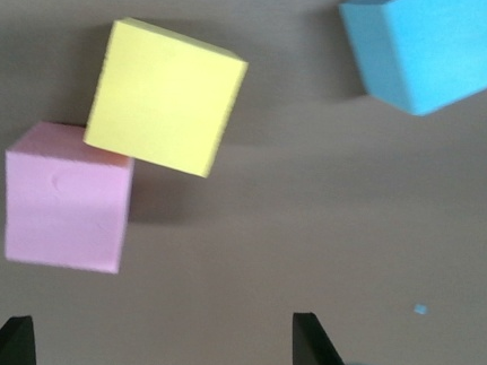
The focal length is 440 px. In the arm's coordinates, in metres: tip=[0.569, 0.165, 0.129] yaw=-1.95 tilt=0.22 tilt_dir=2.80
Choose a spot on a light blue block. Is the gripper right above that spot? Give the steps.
Light blue block: at (444, 31)
Going straight down, the gripper lands at: (172, 188)
Error right in the image ≈ 0.133 m
Error up in the image ≈ 0.100 m
Image right, in the arm's axes = (cos(yaw), sin(yaw)) = (cos(-1.95), sin(-1.95)) = (-0.370, -0.929)
Image up, in the arm's axes = (-sin(yaw), cos(yaw)) = (0.929, -0.370)
Move = error right × image right + error up × image up = 0.133 × (-0.370, -0.929) + 0.100 × (0.929, -0.370) = (0.044, -0.161) m
Target = tip + move = (0.569, 0.165) + (0.044, -0.161) = (0.613, 0.004) m
Length of the move = √(0.044² + (-0.161)²) = 0.167 m
Lined up (within 0.02 m)? 0.167 ≥ 0.02, so no
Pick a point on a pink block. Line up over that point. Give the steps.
Pink block: at (68, 185)
Going straight down, the gripper lands at: (172, 188)
Error right in the image ≈ -0.050 m
Error up in the image ≈ 0.028 m
Image right, in the arm's axes = (cos(yaw), sin(yaw)) = (cos(-1.95), sin(-1.95)) = (-0.370, -0.929)
Image up, in the arm's axes = (-sin(yaw), cos(yaw)) = (0.929, -0.370)
Move = error right × image right + error up × image up = -0.050 × (-0.370, -0.929) + 0.028 × (0.929, -0.370) = (0.045, 0.036) m
Target = tip + move = (0.569, 0.165) + (0.045, 0.036) = (0.614, 0.201) m
Length of the move = √(0.045² + 0.036²) = 0.058 m
Already lined up (within 0.02 m)? 0.058 ≥ 0.02, so no
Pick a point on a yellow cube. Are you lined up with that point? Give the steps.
Yellow cube: at (168, 86)
Going straight down, the gripper lands at: (172, 188)
Error right in the image ≈ 0.003 m
Error up in the image ≈ 0.077 m
Image right, in the arm's axes = (cos(yaw), sin(yaw)) = (cos(-1.95), sin(-1.95)) = (-0.370, -0.929)
Image up, in the arm's axes = (-sin(yaw), cos(yaw)) = (0.929, -0.370)
Move = error right × image right + error up × image up = 0.003 × (-0.370, -0.929) + 0.077 × (0.929, -0.370) = (0.070, -0.031) m
Target = tip + move = (0.569, 0.165) + (0.070, -0.031) = (0.639, 0.134) m
Length of the move = √(0.070² + (-0.031)²) = 0.077 m
Lined up (within 0.02 m)? 0.077 ≥ 0.02, so no
